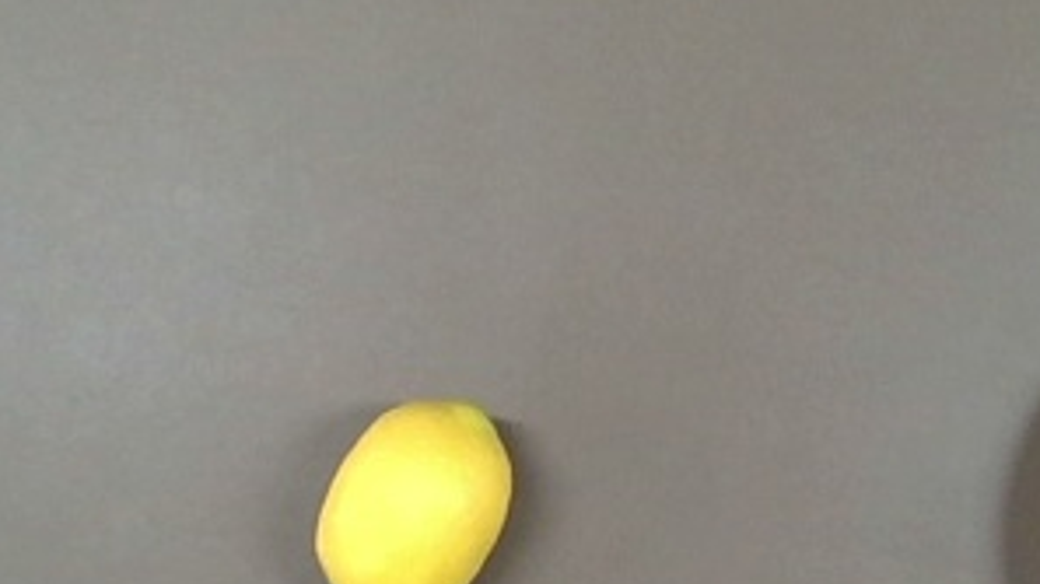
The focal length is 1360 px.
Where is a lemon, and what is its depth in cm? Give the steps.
Location: (414, 508)
Opposite edges: (320, 515), (505, 515)
Span in the image = 505 - 320 = 185 px
Physical span ~ 6.5 cm
Distance = focal length * physical span / span in the image = 1360 * 6.5 / 185 = 47.8 cm
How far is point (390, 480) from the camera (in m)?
0.466
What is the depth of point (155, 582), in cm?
52.9
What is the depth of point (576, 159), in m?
0.524
